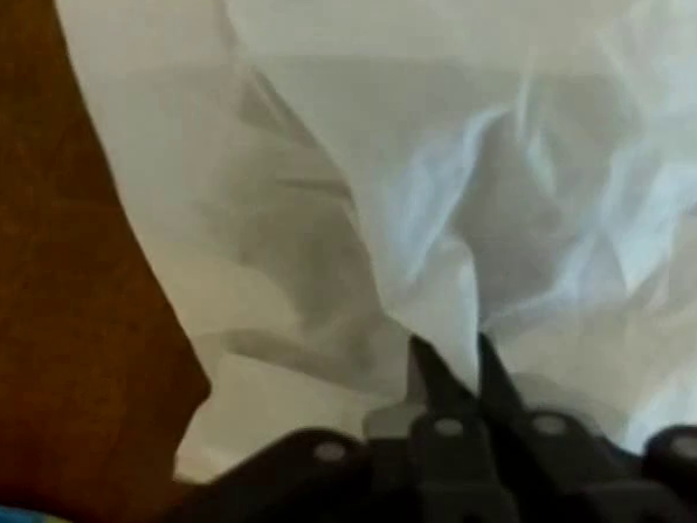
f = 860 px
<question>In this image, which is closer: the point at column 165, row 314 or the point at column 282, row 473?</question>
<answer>The point at column 282, row 473.</answer>
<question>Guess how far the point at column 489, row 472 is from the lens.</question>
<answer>Approx. 11.5 cm.</answer>
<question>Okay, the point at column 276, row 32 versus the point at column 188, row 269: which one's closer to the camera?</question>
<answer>The point at column 276, row 32.</answer>
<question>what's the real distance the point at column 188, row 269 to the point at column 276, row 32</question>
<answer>Approx. 5.2 cm.</answer>
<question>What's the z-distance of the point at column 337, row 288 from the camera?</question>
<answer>Approx. 16.9 cm.</answer>
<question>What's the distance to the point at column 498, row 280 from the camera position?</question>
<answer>Approx. 15.9 cm.</answer>
